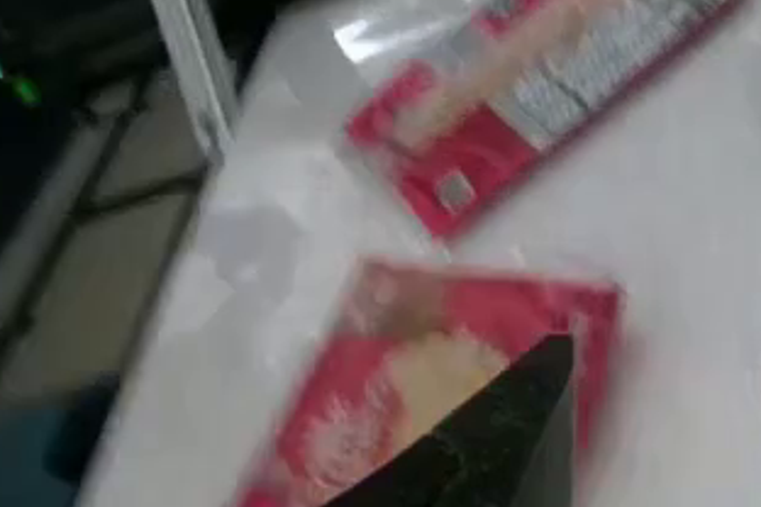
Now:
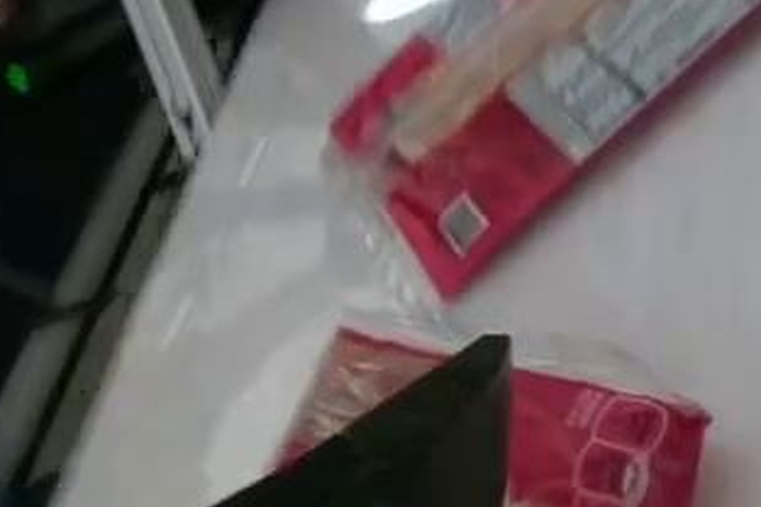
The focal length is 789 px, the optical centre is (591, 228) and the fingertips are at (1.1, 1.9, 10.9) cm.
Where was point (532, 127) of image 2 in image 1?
[507, 127]
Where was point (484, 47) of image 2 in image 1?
[470, 73]
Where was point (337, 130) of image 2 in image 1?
[352, 130]
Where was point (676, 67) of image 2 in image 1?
[611, 89]
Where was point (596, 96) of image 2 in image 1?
[553, 107]
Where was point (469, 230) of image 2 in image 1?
[458, 195]
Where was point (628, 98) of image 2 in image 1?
[576, 109]
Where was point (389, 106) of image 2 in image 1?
[395, 113]
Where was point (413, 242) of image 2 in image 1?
[414, 203]
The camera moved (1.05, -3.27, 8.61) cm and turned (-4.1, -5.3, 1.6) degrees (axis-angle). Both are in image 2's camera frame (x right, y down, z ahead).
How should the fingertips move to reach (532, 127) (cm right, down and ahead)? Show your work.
Same point in image 1: (507, 127)
Lens distortion: small
Without the rotation = (507, 127) rotated by (4.1, 5.3, -1.6) degrees = (576, 71)
Disparity in y = 71 - 127 = -56 px
Pixels from centre = 71 - 228 = -157 px
Depth = (focal length · move down - pixels from centre · move ahead) / disparity = (789 · (-3.27) - (-157) · 8.61) / (-56) = (-2580.03 - (-1351.77)) / (-56) = -1228.26 / (-56) = 21.9 cm
Right of the camera = (x - centre x) · depth / focal length = (532 - 591) · 21.9 / 789 = -1.6 cm
Down from the camera = (y - centre y) · depth / focal length = (127 - 228) · 21.9 / 789 = -2.8 cm
From the fingertips = (right, down, depth) - fingertips = (-1.6, -2.8, 21.9) - (1.1, 1.9, 10.9) = (-2.7, -4.7, 11.0) cm
Between the fingers? no
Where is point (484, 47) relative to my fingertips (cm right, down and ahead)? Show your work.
Same point in image 1: (470, 73)
Lens distortion: small
Without the rotation = (470, 73) rotated by (4.1, 5.3, -1.6) degrees = (537, 18)
Disparity in x = 537 - 484 = 53 px
Pixels from centre = 537 - 591 = -54 px
Depth = (focal length · move right - pixels from centre · move ahead) / disparity = (789 · 1.05 - (-54) · 8.61) / 53 = (828.45 - (-464.94)) / 53 = 1293.39 / 53 = 24.4 cm
Right of the camera = (x - centre x) · depth / focal length = (484 - 591) · 24.4 / 789 = -3.3 cm
Down from the camera = (y - centre y) · depth / focal length = (47 - 228) · 24.4 / 789 = -5.6 cm
From the fingertips = (right, down, depth) - fingertips = (-3.3, -5.6, 24.4) - (1.1, 1.9, 10.9) = (-4.4, -7.5, 13.5) cm
Between the fingers? no
